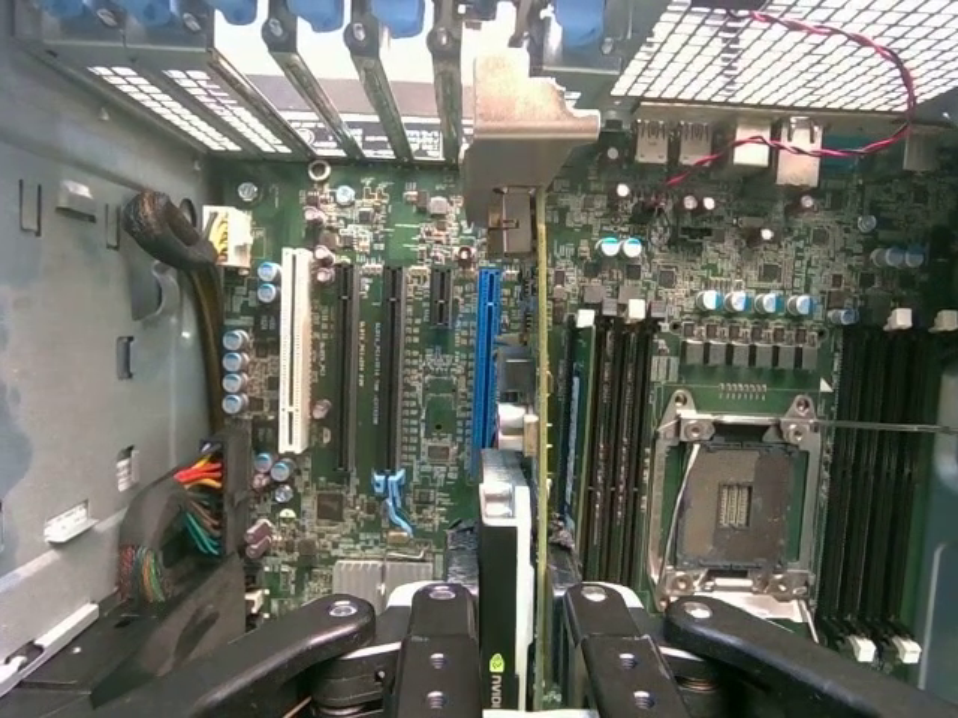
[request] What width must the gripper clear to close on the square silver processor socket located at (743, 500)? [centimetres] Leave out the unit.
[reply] 4.9
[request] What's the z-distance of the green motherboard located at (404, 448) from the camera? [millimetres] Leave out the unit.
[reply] 262
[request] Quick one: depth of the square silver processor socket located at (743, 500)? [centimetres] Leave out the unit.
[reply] 26.5
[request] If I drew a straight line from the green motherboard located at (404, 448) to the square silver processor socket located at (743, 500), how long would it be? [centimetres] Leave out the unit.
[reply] 15.4
